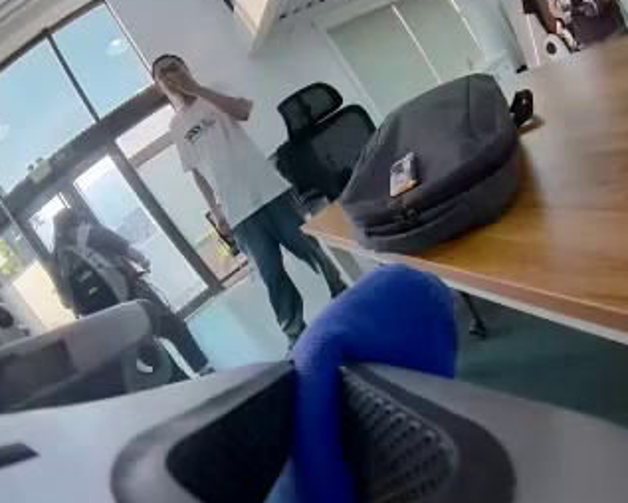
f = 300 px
> Need the farther of pixel (563, 155) and pixel (270, 135) from the camera.
pixel (270, 135)
> what is distance between pixel (371, 109) and pixel (282, 460)
No need to be exact.
474 centimeters
> how far pixel (424, 187) from pixel (365, 78)
No need to be exact.
458 centimeters
> From where this photo was taken, how far away is pixel (424, 187)? No need to be exact.
38 centimeters
